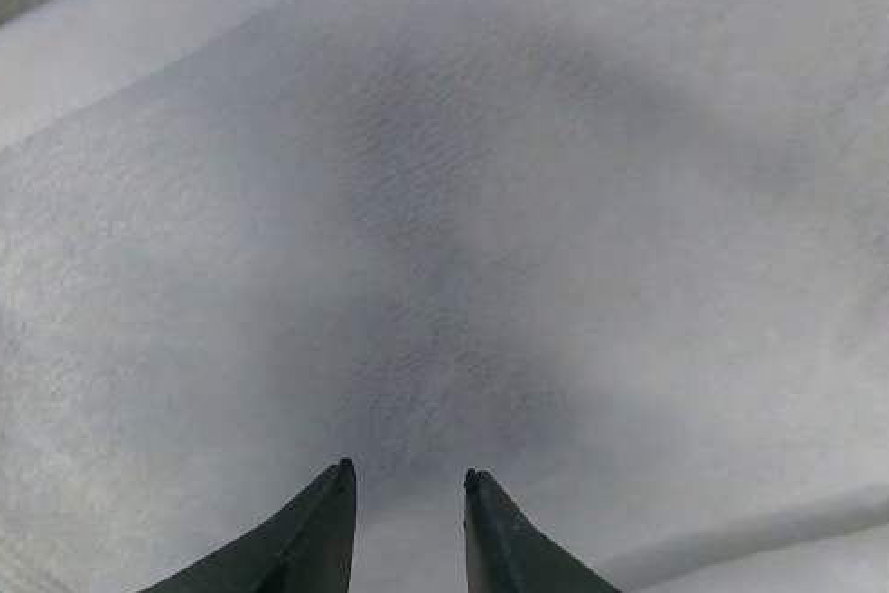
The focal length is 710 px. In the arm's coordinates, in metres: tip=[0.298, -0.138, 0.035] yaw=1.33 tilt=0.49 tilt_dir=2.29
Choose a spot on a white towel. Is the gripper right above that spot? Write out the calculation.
White towel: pixel (638, 239)
Going straight down, the gripper lands at: (383, 428)
Gap right in the picture ≈ 0.060 m
Gap up in the picture ≈ 0.042 m
Picture right, in the arm's axes = (cos(yaw), sin(yaw)) = (cos(1.33), sin(1.33)) = (0.238, 0.971)
Picture up, in the arm's axes = (-sin(yaw), cos(yaw)) = (-0.971, 0.238)
Move = gap right * picture right + gap up * picture up = 0.060 * (0.238, 0.971) + 0.042 * (-0.971, 0.238) = (-0.027, 0.068) m
Goal = tip + move = (0.298, -0.138) + (-0.027, 0.068) = (0.271, -0.070) m
Distance to move = sqrt((-0.027)^2 + 0.068^2) = 0.073 m
Lined up (within 0.02 m)? 0.073 >= 0.02, so no
